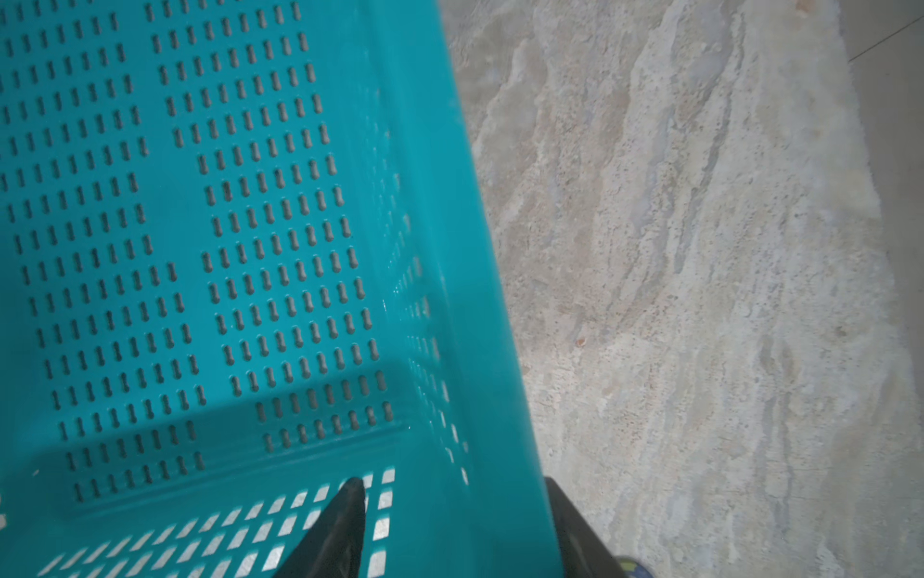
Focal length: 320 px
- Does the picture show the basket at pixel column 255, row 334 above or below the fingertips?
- Above
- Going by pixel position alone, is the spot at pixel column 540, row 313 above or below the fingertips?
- Above
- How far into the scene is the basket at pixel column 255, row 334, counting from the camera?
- 6.6 in
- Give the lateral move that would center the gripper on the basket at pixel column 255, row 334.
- Left 4.0 in
